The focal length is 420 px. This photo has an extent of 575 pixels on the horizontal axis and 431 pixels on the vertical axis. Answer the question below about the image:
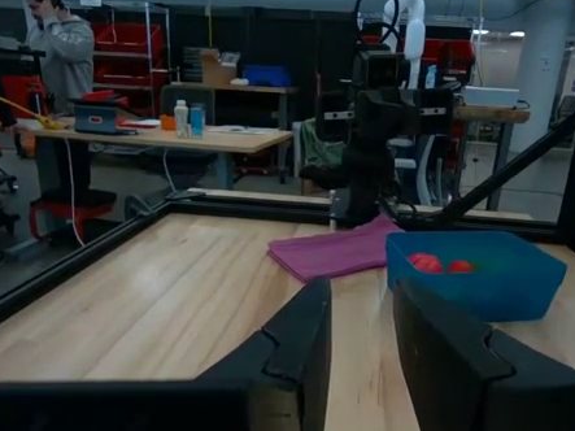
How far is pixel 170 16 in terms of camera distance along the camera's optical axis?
462.7cm

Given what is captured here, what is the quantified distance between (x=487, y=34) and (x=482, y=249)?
4472 millimetres

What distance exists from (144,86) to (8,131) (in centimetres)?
230.8

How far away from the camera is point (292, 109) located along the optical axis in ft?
15.210

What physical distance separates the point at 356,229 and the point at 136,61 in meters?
4.656

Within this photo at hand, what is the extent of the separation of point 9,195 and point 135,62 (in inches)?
79.18

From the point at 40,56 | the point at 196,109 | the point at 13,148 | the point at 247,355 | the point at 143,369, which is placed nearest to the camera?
the point at 247,355

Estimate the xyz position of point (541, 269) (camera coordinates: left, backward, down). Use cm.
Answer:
(-30.4, -47.3, 6.4)

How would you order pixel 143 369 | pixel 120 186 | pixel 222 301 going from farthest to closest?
pixel 120 186
pixel 222 301
pixel 143 369

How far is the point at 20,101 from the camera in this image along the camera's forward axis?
2.694 meters

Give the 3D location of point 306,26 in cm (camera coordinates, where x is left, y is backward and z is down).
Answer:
(-21.1, -437.1, -194.6)

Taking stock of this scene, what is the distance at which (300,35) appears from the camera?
4.411 m

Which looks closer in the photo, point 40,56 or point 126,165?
point 40,56

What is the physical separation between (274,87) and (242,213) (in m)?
3.986

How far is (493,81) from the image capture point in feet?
13.946

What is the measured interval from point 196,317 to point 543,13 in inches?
197.06

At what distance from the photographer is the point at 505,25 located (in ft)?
13.665

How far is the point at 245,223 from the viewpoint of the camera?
761 millimetres

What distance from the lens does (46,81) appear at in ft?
9.002

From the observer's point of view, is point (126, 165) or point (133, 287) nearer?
point (133, 287)

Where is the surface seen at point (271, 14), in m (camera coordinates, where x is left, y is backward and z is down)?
(0.150, -4.420, -2.074)

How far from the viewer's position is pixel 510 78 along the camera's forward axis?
4222 millimetres

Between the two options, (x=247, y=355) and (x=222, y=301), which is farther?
(x=222, y=301)
